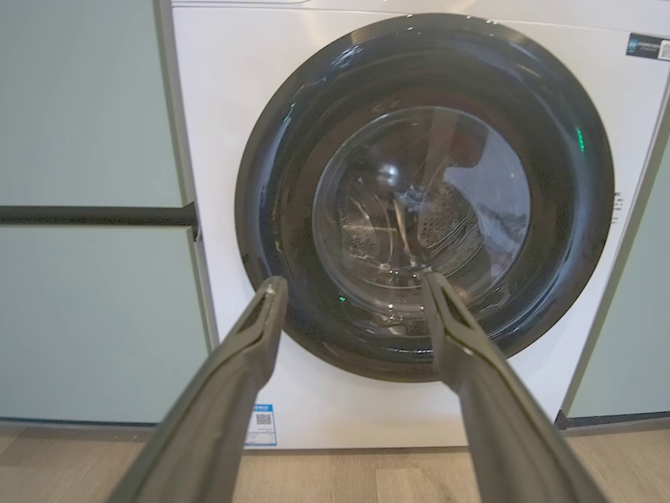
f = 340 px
dark sticker (x, y) = <650, 47>
closer to viewer the point at <281, 461> vs the point at <617, 258> = point at <617, 258>
